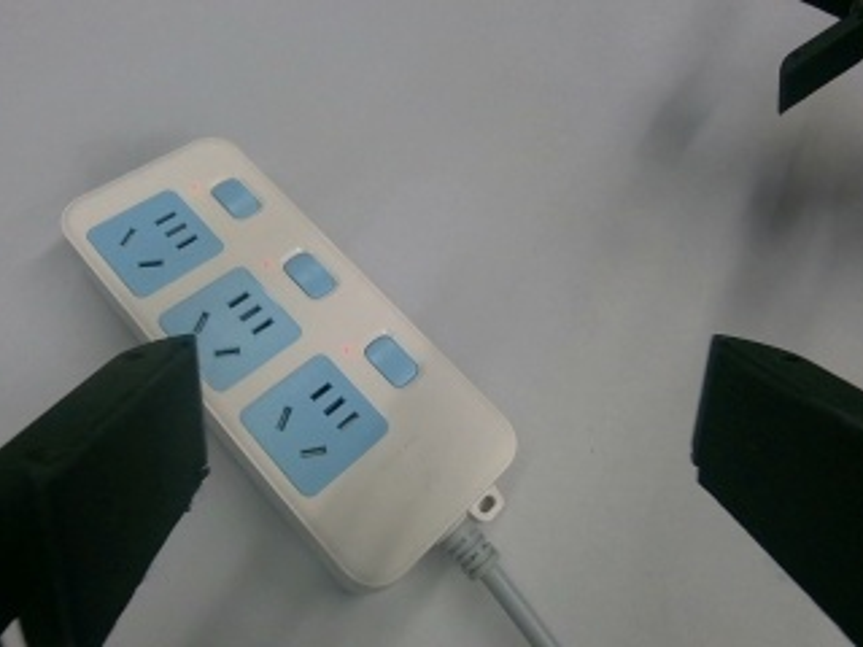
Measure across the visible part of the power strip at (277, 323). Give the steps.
Actual span ~ 16.5 cm
Opposite edges: (146, 165), (449, 530)
Span in the image = sqrt((449 - 146)**2 + (530 - 165)**2) = 474 px
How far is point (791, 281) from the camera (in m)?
0.283
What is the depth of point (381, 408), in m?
0.186
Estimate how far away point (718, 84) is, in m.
0.349
